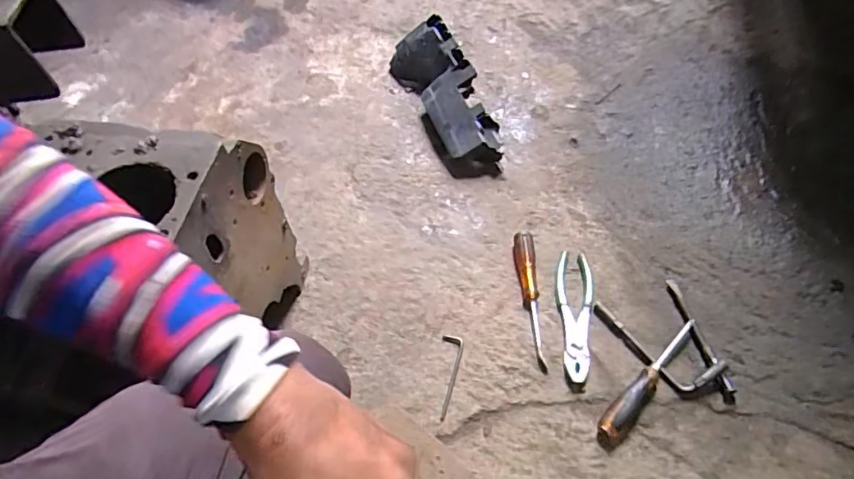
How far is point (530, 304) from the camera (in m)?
0.751
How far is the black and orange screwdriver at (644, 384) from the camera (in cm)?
69.6
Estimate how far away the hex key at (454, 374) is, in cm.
71.2
